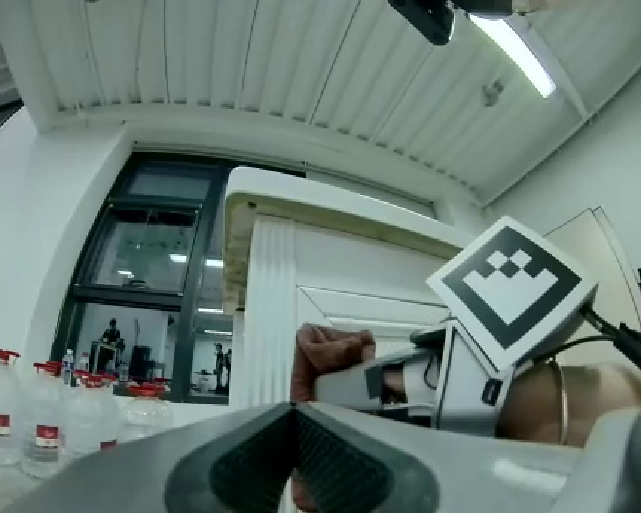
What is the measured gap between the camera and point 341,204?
29.6 centimetres

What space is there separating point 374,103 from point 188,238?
213.3 centimetres

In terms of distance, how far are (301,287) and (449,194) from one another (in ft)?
10.20

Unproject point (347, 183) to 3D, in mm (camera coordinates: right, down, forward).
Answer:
(291, -778, 2400)

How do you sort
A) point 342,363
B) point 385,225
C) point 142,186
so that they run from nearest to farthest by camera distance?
point 342,363 < point 385,225 < point 142,186

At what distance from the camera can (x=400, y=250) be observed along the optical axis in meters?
0.35

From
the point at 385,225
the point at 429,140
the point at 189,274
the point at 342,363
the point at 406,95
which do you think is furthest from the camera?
the point at 429,140

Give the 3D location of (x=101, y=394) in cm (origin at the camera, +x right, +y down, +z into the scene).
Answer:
(-90.0, 55.3, 55.3)

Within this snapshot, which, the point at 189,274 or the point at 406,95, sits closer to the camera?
the point at 189,274

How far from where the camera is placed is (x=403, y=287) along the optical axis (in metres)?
0.32

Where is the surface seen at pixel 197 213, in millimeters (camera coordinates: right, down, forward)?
(-994, -380, 1670)

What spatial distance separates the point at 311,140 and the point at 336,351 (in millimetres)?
2334

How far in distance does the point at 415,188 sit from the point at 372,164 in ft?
2.17

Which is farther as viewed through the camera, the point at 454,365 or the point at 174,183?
the point at 174,183

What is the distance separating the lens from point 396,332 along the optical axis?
275mm

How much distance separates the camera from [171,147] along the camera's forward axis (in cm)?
188.5

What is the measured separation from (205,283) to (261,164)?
1.36 meters

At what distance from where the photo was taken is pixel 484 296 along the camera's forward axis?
99 millimetres

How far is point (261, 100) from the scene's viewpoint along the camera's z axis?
1.96 metres

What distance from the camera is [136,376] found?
1.03 metres

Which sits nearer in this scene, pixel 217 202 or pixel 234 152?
pixel 217 202

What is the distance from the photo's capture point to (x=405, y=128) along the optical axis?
229.1 centimetres

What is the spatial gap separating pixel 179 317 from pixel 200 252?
0.51 m
